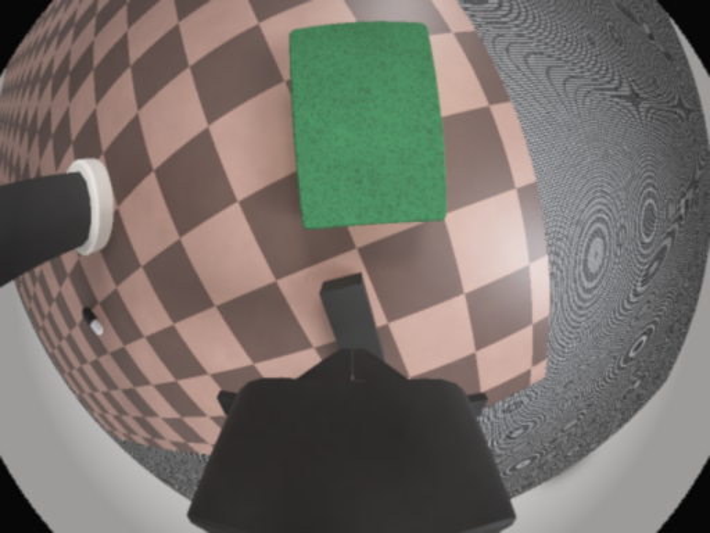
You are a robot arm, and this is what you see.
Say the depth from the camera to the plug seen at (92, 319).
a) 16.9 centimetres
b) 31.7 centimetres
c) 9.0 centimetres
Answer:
a
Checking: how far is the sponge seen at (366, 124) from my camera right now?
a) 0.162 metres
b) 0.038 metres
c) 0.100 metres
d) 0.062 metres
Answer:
c
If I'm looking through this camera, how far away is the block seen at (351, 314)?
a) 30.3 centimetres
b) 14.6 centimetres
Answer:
b
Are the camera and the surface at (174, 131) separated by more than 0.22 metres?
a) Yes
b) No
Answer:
b
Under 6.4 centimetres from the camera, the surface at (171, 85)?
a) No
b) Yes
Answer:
a
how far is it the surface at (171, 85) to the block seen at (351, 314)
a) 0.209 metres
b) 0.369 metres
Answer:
a
